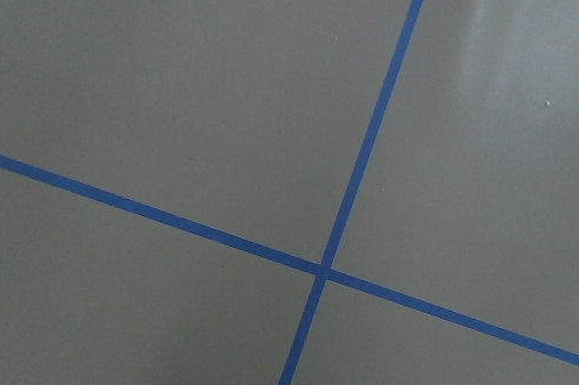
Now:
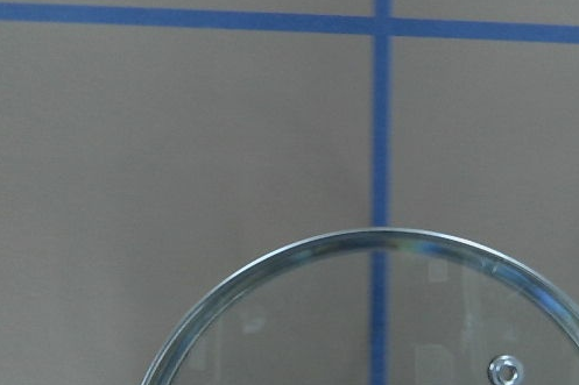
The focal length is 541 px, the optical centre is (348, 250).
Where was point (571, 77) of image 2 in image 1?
[442, 338]
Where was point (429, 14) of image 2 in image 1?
[370, 278]
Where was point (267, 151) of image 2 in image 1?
[246, 335]
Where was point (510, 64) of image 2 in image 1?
[410, 321]
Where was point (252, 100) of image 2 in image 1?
[246, 300]
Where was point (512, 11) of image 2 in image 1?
[419, 289]
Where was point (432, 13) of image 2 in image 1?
[373, 278]
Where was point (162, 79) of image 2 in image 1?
[192, 271]
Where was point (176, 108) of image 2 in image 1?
[195, 292]
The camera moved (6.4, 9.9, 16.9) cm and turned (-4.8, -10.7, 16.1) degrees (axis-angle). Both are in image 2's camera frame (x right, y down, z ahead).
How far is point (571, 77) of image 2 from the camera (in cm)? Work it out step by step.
In image 1: (442, 338)
Lens distortion: small
Corrected for the turn = (442, 338) rotated by (4.8, 10.7, -16.1) degrees = (564, 251)
Shift in y = 251 − 77 = 174 px
Pixels from centre = 251 − 250 = 1 px
Depth = (focal length × move down − pixels from centre × move ahead) ÷ shift = (541 × 9.9 − 1 × 16.9) ÷ 174 = (5355.9 − 16.9) ÷ 174 = 5339 ÷ 174 = 30.7 cm
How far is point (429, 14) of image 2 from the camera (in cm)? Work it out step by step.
In image 1: (370, 278)
Lens distortion: small
Corrected for the turn = (370, 278) rotated by (4.8, 10.7, -16.1) degrees = (473, 211)
Shift in y = 211 − 14 = 197 px
Pixels from centre = 211 − 250 = -39 px
Depth = (focal length × move down − pixels from centre × move ahead) ÷ shift = (541 × 9.9 − (-39) × 16.9) ÷ 197 = (5355.9 − (-659.1)) ÷ 197 = 6015 ÷ 197 = 30.5 cm
